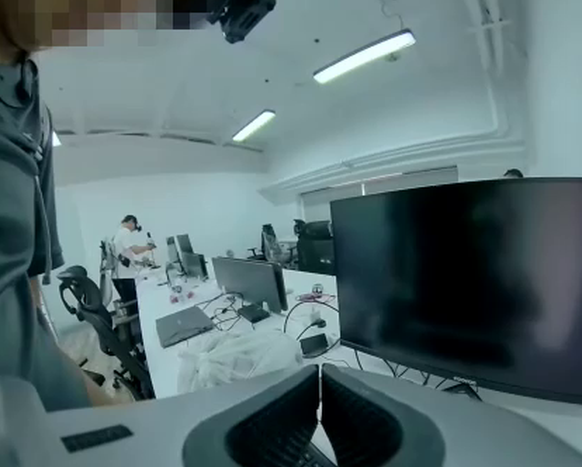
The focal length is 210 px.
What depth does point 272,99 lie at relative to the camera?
3.199 metres

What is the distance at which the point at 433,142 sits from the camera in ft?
7.305

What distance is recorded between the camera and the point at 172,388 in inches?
19.87

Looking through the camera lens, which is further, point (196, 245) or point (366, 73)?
point (196, 245)

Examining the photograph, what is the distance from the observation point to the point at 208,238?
386.4 cm

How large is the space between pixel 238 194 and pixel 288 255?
164.9cm

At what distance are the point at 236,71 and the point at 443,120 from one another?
272.4cm

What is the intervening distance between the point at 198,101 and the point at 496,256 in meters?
3.916

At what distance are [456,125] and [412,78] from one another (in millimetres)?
910

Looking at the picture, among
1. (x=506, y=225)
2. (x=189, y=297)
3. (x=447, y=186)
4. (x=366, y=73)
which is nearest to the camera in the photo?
(x=506, y=225)

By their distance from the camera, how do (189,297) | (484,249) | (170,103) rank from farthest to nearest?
(170,103), (189,297), (484,249)

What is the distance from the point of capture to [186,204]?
12.293 feet

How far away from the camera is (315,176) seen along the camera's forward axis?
3.854 m

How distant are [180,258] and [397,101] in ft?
11.179

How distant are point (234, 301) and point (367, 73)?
125.80 inches

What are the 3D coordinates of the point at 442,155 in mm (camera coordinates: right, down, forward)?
(2022, -1136, 2416)

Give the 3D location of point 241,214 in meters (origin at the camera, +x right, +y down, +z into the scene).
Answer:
(-0.998, -0.384, 4.270)

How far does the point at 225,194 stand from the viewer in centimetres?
416.6

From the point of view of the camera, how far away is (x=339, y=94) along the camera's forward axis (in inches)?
118.94

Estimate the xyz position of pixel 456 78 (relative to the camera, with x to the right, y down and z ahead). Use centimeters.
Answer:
(194.5, -203.1, 188.4)

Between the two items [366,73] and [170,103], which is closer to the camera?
[366,73]

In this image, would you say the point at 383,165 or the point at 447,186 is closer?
the point at 447,186

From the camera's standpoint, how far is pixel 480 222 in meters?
0.244
